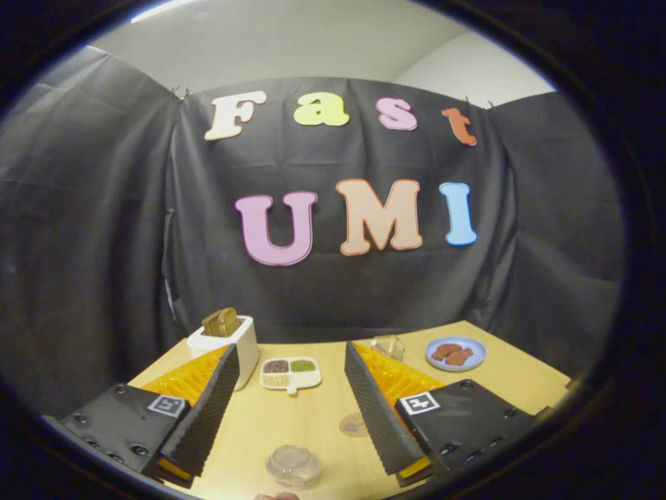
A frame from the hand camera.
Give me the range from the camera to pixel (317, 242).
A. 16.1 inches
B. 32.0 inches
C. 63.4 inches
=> B.
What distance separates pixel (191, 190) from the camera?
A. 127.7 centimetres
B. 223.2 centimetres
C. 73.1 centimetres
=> C.
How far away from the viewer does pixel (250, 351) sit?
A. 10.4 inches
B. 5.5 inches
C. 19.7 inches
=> C.
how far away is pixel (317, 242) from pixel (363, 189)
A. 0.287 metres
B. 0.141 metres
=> A.
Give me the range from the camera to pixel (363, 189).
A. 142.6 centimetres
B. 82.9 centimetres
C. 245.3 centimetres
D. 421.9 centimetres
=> B.
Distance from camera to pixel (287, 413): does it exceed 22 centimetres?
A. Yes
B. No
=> A.
